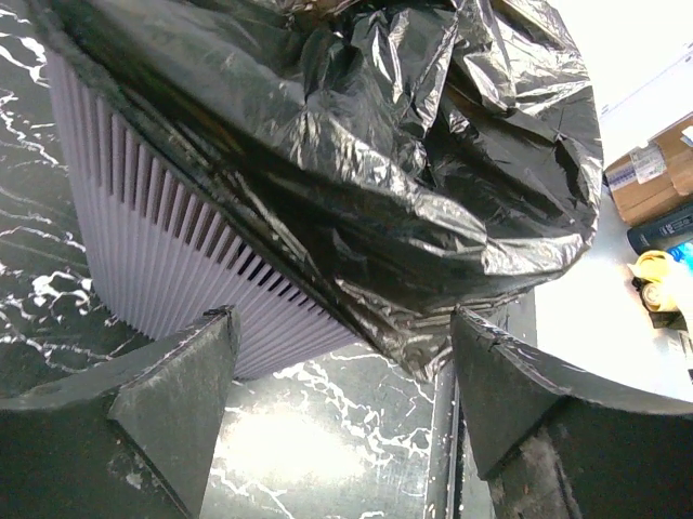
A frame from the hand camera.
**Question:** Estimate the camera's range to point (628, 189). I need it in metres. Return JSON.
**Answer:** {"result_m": 0.869}

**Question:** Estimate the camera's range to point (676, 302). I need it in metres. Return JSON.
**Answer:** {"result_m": 0.752}

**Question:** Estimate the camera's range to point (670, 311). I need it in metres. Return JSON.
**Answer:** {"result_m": 0.783}

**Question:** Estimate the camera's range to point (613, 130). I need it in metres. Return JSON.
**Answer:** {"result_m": 0.482}

